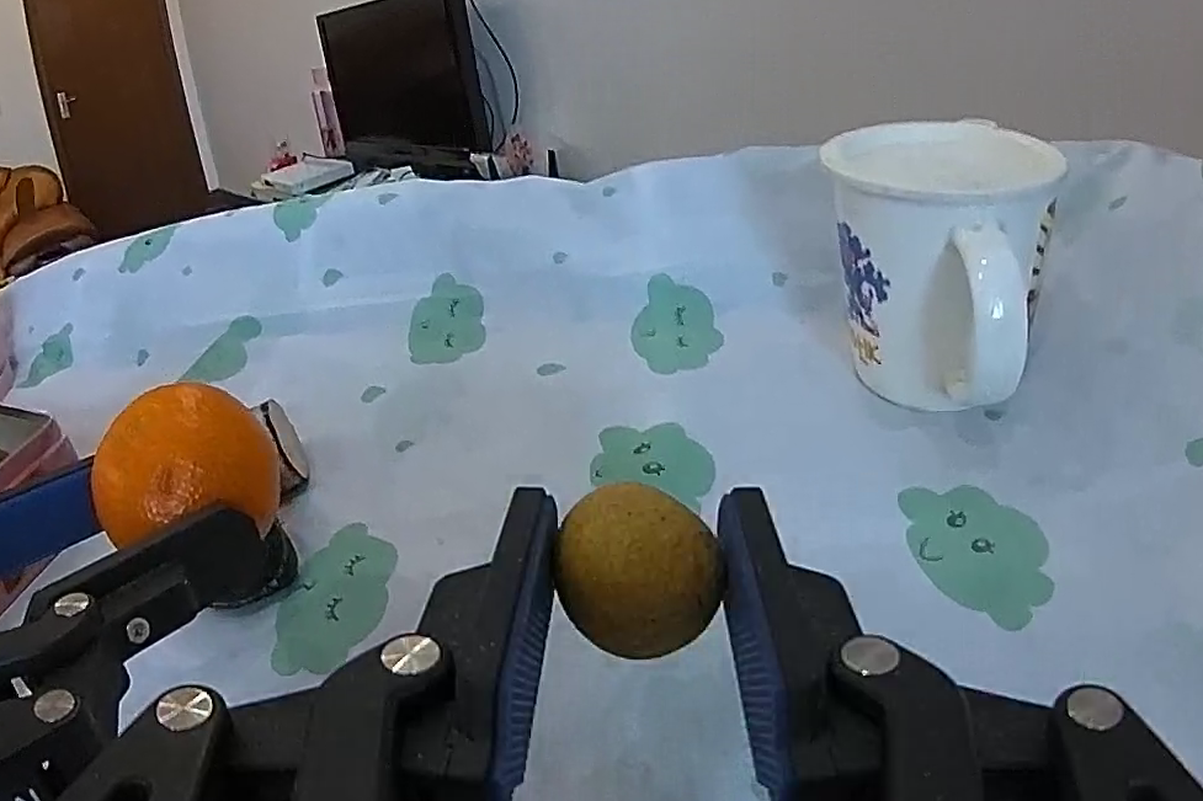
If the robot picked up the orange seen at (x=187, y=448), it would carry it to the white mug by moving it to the right in the frame.
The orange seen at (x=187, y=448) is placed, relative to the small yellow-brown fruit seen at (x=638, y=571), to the left in this shot.
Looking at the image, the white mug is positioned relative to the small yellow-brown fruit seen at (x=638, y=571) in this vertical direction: up.
